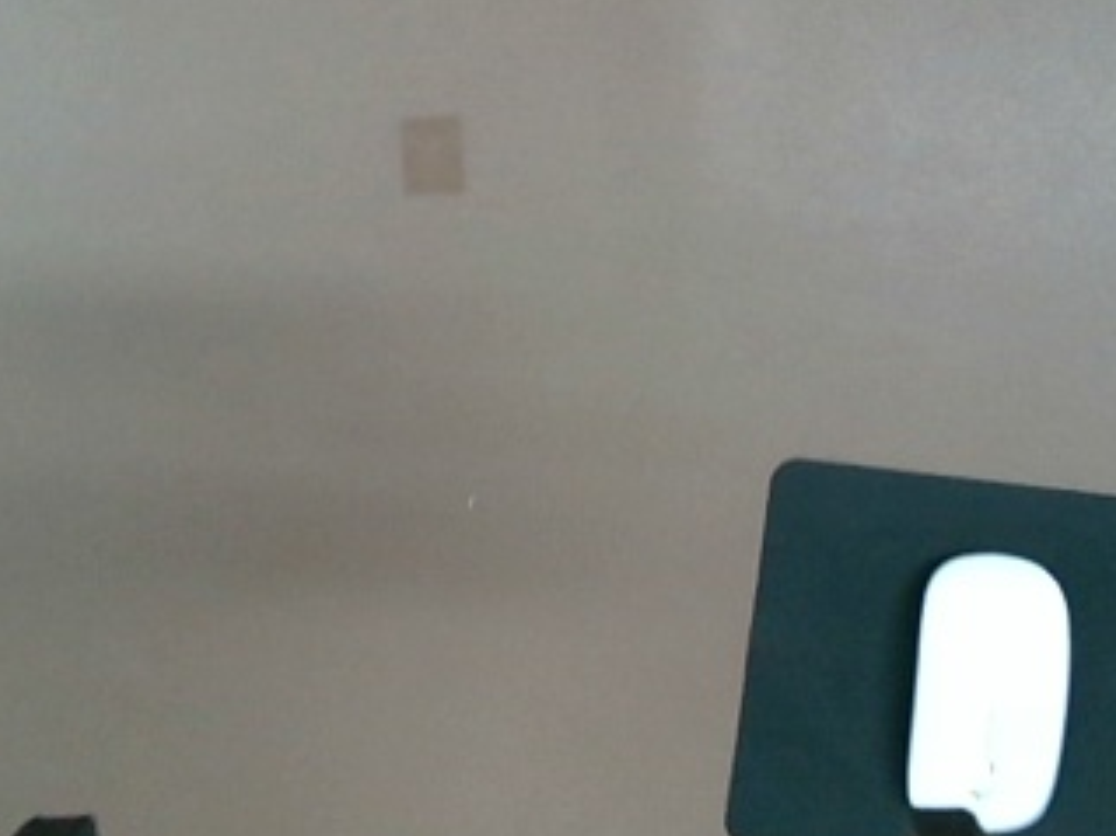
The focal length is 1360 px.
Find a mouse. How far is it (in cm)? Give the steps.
Pixel: (991, 687)
Edges: (916, 685), (1069, 698)
Size in pixels = √((1069 - 916)² + (698 - 685)²) = 154 px
True size ≈ 6.1 cm
Distance from the camera = focal length × true size / size in pixels = 1360 × 6.1 / 154 = 53.9 cm
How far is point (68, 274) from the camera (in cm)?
53.3
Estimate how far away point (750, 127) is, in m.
0.521
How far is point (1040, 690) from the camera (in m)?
0.532
